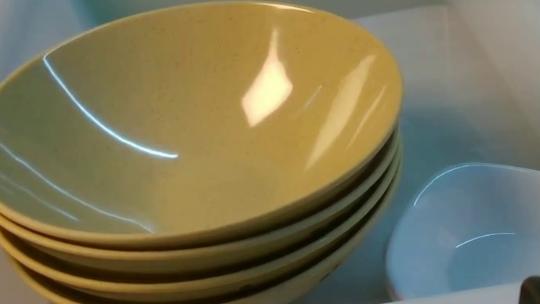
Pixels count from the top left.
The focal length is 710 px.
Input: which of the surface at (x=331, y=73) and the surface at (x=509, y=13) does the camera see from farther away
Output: The surface at (x=509, y=13).
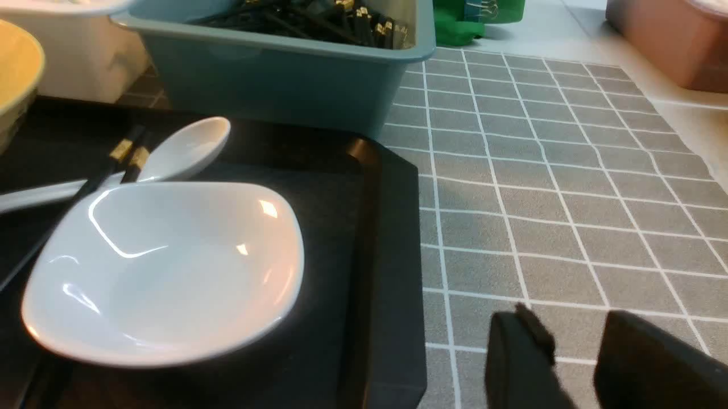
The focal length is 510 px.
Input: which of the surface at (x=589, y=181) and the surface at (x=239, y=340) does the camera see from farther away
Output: The surface at (x=589, y=181).
